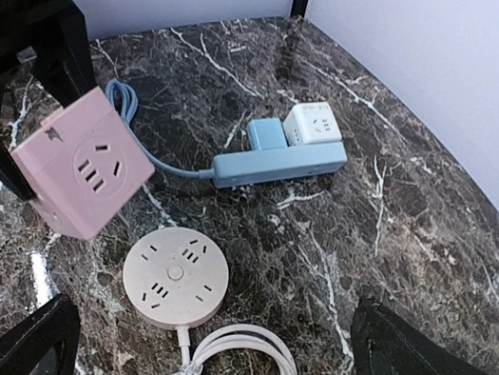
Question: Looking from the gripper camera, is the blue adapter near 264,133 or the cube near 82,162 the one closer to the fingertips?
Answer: The cube.

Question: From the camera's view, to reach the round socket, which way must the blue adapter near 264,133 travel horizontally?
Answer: Left.

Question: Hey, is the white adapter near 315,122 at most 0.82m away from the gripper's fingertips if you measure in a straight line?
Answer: Yes.

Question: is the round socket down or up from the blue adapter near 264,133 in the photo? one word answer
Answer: Down.

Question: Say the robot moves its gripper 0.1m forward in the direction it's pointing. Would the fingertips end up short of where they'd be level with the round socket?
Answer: Yes.

